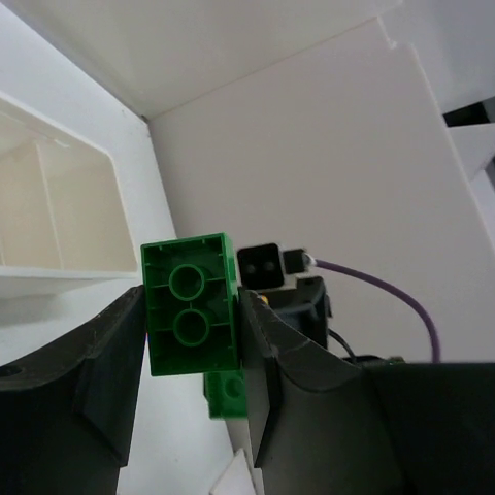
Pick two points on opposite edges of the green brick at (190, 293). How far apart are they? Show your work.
Actual size ≈ 4.7 cm
Opposite edges: (186, 238), (197, 372)
Apparent size = √((197 − 186)² + (372 − 238)²) = 134 px
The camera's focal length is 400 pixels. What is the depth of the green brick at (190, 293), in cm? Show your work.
Distance = focal length × actual size / apparent size = 400 × 4.7 / 134 = 14.0 cm
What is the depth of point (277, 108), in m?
0.822
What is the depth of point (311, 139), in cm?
79.5
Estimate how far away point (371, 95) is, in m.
0.767
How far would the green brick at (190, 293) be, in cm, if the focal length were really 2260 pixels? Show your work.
Distance = focal length × actual size / apparent size = 2260 × 4.7 / 134 = 79.3 cm
